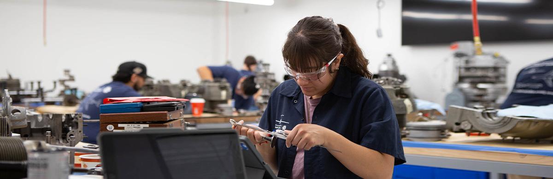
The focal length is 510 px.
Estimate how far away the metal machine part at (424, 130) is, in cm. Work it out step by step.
Opposite edges: (406, 131), (446, 130)
Actual size ≈ 22.1 cm
Size in the image = sqrt((446 - 406)^2 + (131 - 130)^2) = 40 px
Depth = focal length * actual size / size in the image = 510 * 22.1 / 40 = 281.8 cm
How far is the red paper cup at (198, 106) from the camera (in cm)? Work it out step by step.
Opposite edges: (197, 97), (197, 116)
Actual size ≈ 17.3 cm
Size in the image = 116 - 97 = 19 px
Depth = focal length * actual size / size in the image = 510 * 17.3 / 19 = 464.4 cm
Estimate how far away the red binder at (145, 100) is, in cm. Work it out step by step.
Opposite edges: (102, 101), (187, 98)
Actual size ≈ 31.8 cm
Size in the image = sqrt((187 - 102)^2 + (101 - 98)^2) = 85 px
Depth = focal length * actual size / size in the image = 510 * 31.8 / 85 = 190.8 cm
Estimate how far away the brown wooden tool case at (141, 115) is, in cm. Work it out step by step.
Opposite edges: (99, 119), (183, 114)
Actual size ≈ 30.4 cm
Size in the image = sqrt((183 - 99)^2 + (119 - 114)^2) = 84 px
Depth = focal length * actual size / size in the image = 510 * 30.4 / 84 = 184.6 cm
